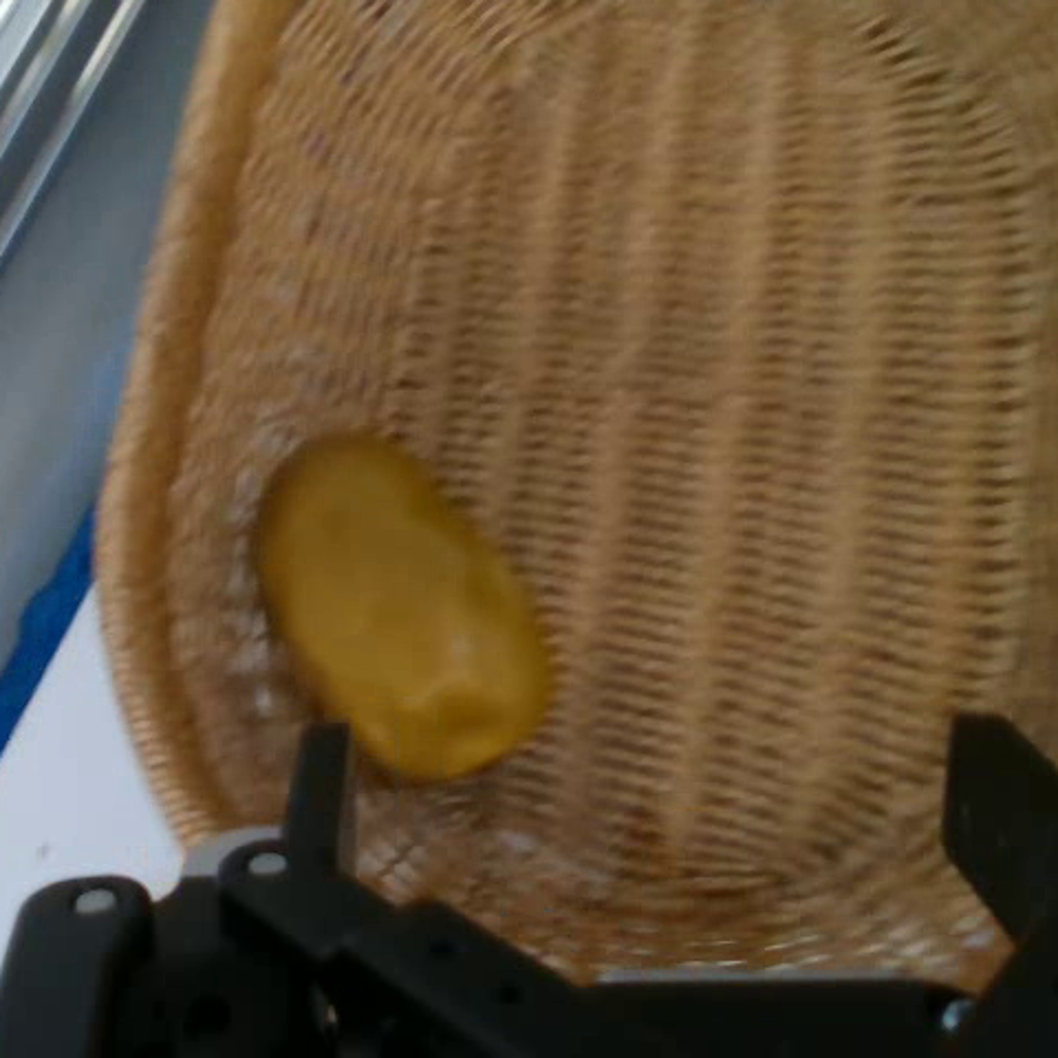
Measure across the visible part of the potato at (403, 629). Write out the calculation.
Physical span ~ 9.1 cm
Endpoints: (273, 477), (508, 752)
Apparent span = sqrt((508 - 273)**2 + (752 - 477)**2) = 362 px
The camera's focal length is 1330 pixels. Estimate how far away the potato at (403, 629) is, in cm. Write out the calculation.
Depth = focal length * physical span / apparent span = 1330 * 9.1 / 362 = 33.4 cm
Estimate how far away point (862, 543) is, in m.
0.352
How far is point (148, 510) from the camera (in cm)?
32.4
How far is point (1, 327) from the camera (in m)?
0.543
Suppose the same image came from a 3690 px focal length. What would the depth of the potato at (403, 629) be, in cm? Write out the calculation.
Depth = focal length * physical span / apparent span = 3690 * 9.1 / 362 = 92.8 cm
